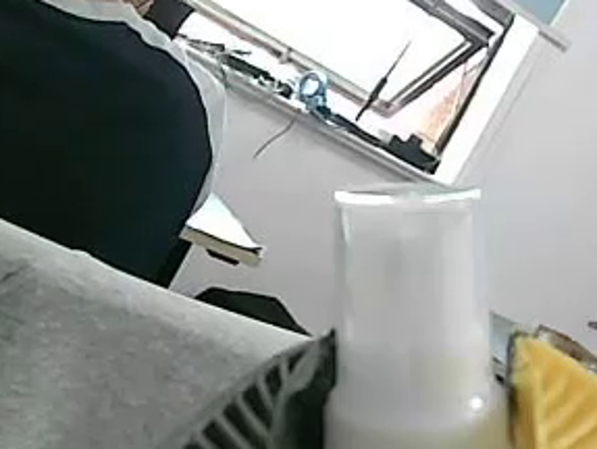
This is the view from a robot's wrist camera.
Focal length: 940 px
Give the 3D distance separating the spot at pixel 321,38 and the spot at pixel 82,190. Measure in m. Reply in plain English. A straight line from the spot at pixel 321,38 to the spot at pixel 82,190 would be 1.09 m long.
which of the spot at pixel 82,190 and the spot at pixel 518,71 does the camera see from farther away
Reply in plain English. Between the spot at pixel 82,190 and the spot at pixel 518,71, the one lying at greater depth is the spot at pixel 518,71.
the camera and the spot at pixel 215,233 less than 3 m apart? yes
